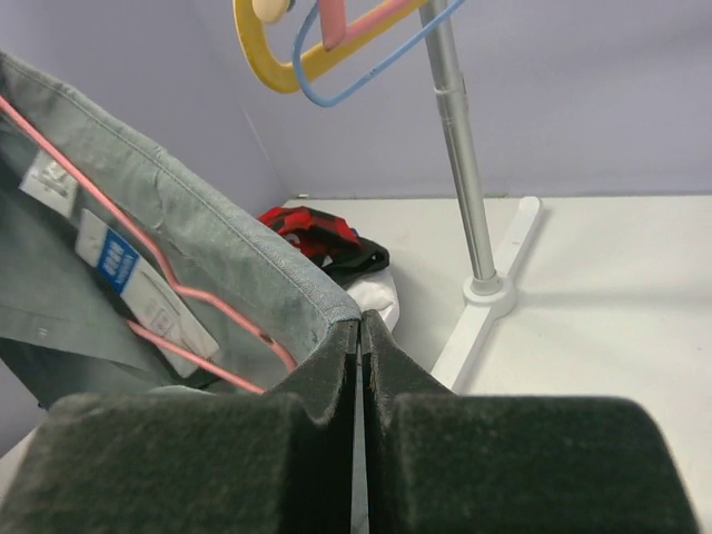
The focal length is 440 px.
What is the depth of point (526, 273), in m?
0.530
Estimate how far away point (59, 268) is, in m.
0.241
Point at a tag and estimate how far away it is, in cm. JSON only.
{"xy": [147, 294], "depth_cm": 22.7}
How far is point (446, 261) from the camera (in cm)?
60.7
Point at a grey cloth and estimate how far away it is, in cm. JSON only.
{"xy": [68, 342], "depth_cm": 23.9}
